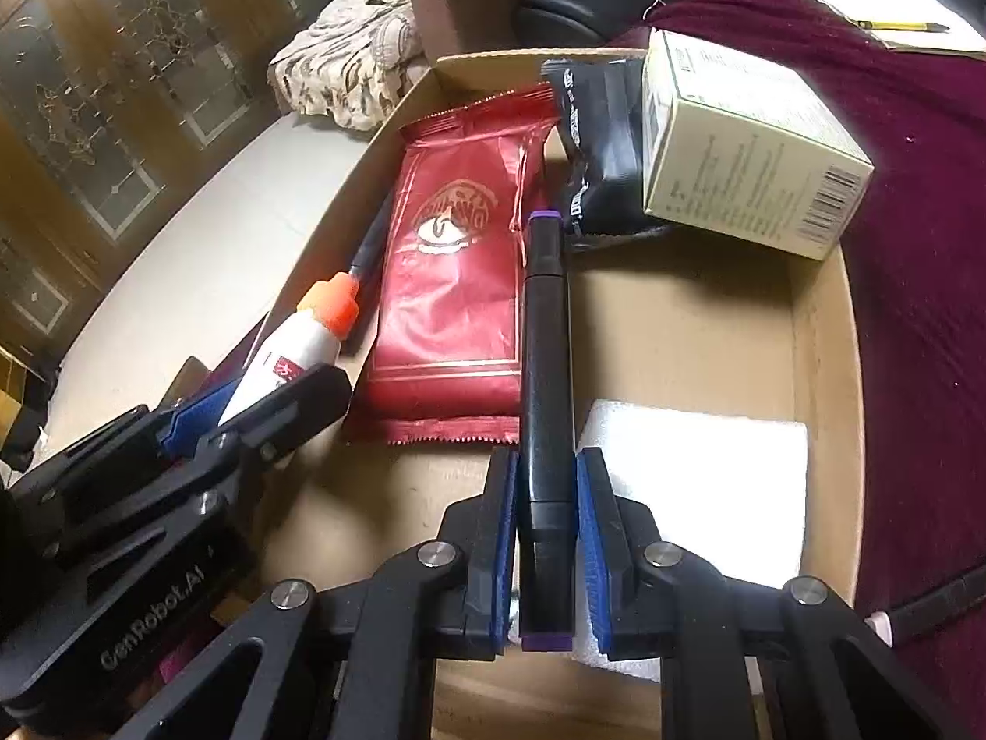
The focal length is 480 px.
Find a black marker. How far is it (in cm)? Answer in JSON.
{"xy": [546, 361], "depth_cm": 13.5}
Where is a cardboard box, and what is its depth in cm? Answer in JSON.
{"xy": [828, 306], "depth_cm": 14.1}
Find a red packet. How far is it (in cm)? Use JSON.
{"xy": [454, 283], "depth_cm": 17.0}
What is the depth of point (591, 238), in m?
0.182
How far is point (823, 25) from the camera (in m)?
0.298
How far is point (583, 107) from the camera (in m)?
0.202
